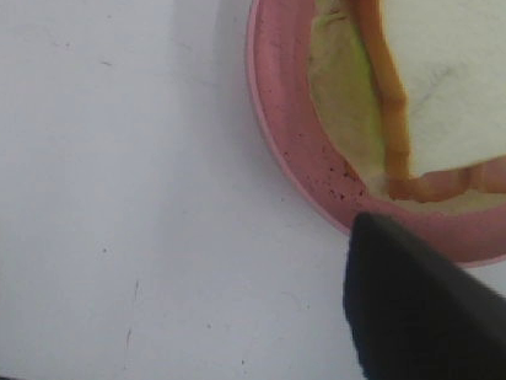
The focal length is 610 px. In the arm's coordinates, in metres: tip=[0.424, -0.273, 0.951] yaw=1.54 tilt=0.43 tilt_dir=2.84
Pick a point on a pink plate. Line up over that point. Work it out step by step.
Pink plate: pixel (490, 234)
Spot straight below the gripper: (116, 176)
Offset right in the image ~ 0.198 m
Offset up in the image ~ -0.029 m
Image right, in the arm's axes = (cos(yaw), sin(yaw)) = (cos(1.54), sin(1.54)) = (0.031, 1.000)
Image up, in the arm's axes = (-sin(yaw), cos(yaw)) = (-1.000, 0.031)
Move = offset right * image right + offset up * image up = 0.198 * (0.031, 1.000) + (-0.029) * (-1.000, 0.031) = (0.035, 0.197) m
New position = tip + move = (0.424, -0.273) + (0.035, 0.197) = (0.459, -0.076) m
Length of the move = sqrt(0.035**2 + 0.197**2) = 0.200 m
Lined up already (within 0.02 m)? 0.200 >= 0.02, so no
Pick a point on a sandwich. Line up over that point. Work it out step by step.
Sandwich: pixel (436, 68)
Spot straight below the gripper: (116, 176)
Offset right in the image ~ 0.152 m
Offset up in the image ~ 0.056 m
Image right, in the arm's axes = (cos(yaw), sin(yaw)) = (cos(1.54), sin(1.54)) = (0.031, 1.000)
Image up, in the arm's axes = (-sin(yaw), cos(yaw)) = (-1.000, 0.031)
Move = offset right * image right + offset up * image up = 0.152 * (0.031, 1.000) + 0.056 * (-1.000, 0.031) = (-0.051, 0.154) m
New position = tip + move = (0.424, -0.273) + (-0.051, 0.154) = (0.373, -0.119) m
Length of the move = sqrt((-0.051)**2 + 0.154**2) = 0.162 m
Lined up already (within 0.02 m)? 0.162 >= 0.02, so no
